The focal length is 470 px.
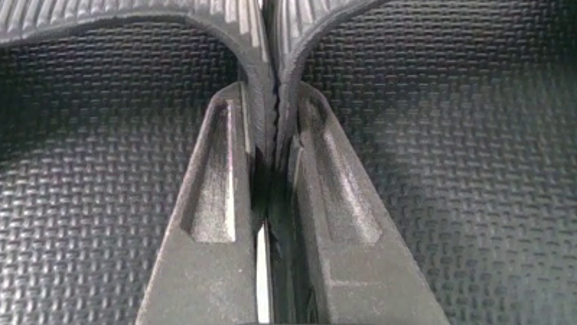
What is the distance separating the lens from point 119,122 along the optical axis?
12.3cm

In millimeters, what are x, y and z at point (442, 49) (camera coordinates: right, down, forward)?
(42, -31, 133)

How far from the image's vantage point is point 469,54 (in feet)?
0.438

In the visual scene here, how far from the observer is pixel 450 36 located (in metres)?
0.133

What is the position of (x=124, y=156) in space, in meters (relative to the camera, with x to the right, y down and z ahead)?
(-0.042, -0.001, 0.117)

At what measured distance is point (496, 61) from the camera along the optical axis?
13.4 cm

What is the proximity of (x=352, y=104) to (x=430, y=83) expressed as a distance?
2.2 centimetres

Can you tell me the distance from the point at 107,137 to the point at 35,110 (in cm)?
2.3

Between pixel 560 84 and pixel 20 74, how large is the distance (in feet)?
0.475

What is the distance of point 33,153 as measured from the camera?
0.381 ft

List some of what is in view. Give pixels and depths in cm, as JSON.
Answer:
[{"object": "black slippers", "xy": [62, 153], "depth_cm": 11.7}]

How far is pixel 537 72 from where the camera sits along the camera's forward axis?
0.132 metres

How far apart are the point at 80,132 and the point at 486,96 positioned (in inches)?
4.33

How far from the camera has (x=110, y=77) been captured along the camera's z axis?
12.4cm

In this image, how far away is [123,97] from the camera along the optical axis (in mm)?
124
